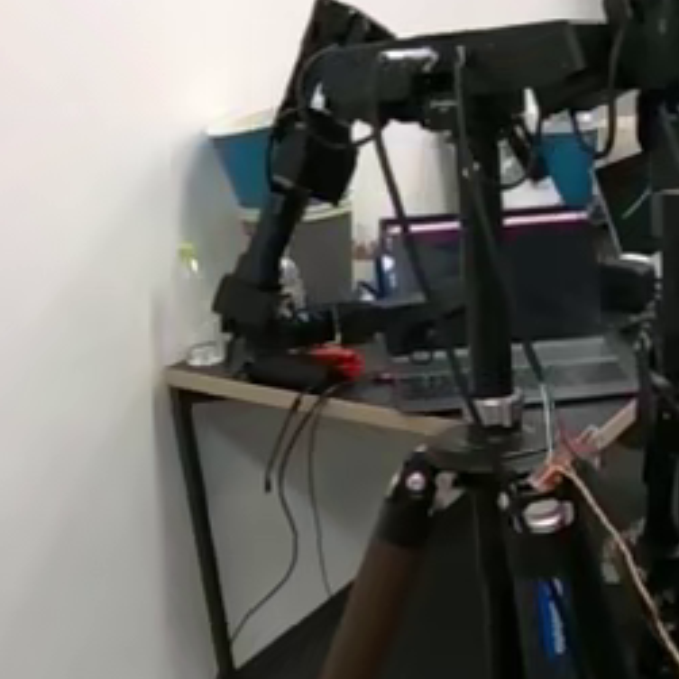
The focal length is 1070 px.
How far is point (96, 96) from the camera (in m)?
1.586
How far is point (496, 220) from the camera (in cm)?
69.9
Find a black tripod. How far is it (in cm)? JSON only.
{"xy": [550, 623], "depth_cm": 75.4}
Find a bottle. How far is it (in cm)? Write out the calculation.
Pixel: (204, 347)
Edge pixels: (200, 261), (200, 366)
Apparent size = 366 - 261 = 105 px
Real size ≈ 18.2 cm
Depth = focal length · real size / apparent size = 1070 · 18.2 / 105 = 185.5 cm
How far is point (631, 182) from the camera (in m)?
2.328
